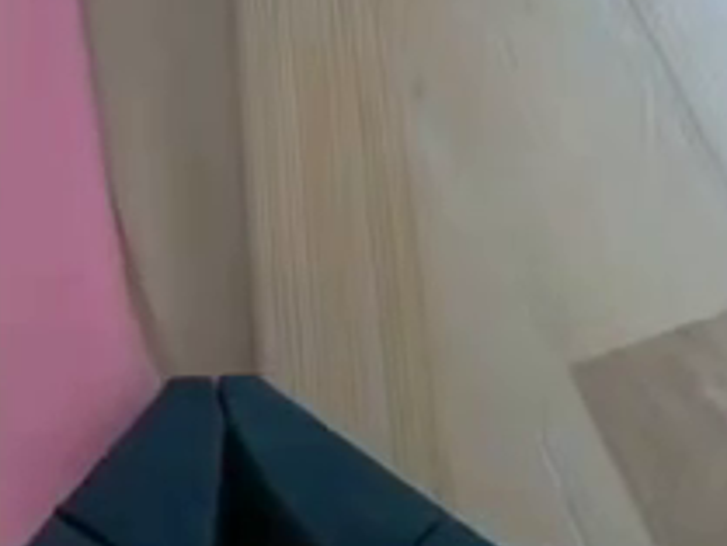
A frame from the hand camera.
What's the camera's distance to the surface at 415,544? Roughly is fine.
73mm
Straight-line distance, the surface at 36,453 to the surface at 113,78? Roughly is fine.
45mm
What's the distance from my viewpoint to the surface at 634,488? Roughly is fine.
129mm
